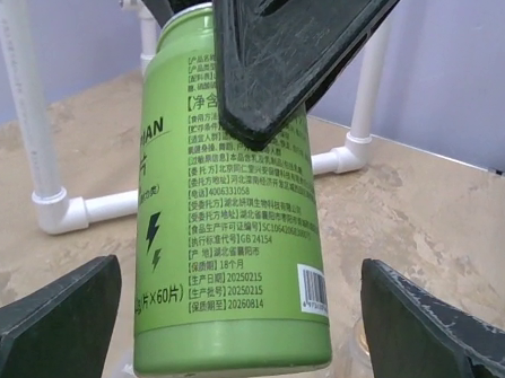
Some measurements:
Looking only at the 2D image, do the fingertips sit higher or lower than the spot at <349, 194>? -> lower
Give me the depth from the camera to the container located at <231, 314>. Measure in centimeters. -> 10.7 cm
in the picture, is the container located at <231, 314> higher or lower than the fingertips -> lower
